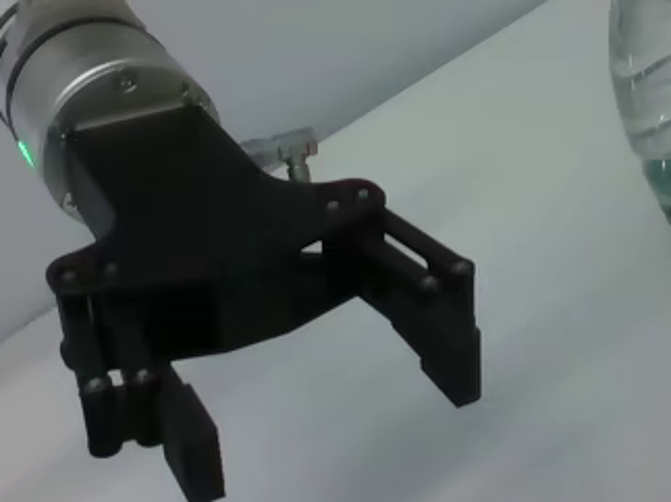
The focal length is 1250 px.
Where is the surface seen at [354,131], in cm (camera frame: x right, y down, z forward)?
(1.3, -8.1, 85.4)

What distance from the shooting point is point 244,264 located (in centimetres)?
31.6

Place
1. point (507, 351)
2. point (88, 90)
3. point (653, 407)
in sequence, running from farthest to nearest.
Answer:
point (507, 351) > point (653, 407) > point (88, 90)

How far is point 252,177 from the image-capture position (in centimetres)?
34.4

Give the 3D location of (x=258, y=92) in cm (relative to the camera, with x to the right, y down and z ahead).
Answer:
(-5.4, -11.1, 87.4)

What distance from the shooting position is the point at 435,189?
2.310ft

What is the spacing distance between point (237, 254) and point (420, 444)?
208 mm

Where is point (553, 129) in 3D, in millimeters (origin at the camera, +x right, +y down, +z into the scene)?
(121, -67, 692)

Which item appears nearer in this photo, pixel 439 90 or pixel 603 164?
pixel 603 164

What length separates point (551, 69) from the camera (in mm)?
773

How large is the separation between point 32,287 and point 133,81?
1.651 feet

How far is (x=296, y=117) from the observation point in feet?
2.909

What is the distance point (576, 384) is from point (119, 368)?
225 mm

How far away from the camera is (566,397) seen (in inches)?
18.90

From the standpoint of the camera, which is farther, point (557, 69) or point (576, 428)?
point (557, 69)

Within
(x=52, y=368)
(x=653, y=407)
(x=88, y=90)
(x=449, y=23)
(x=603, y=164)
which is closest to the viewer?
(x=88, y=90)

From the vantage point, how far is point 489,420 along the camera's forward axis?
1.616 feet

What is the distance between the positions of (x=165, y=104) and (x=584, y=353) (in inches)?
8.20

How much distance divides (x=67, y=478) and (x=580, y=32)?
1.373 feet

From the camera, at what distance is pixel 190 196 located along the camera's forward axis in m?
0.338

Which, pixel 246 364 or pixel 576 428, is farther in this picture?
pixel 246 364

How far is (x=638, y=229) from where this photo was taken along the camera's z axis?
55.7cm

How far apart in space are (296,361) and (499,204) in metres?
0.134
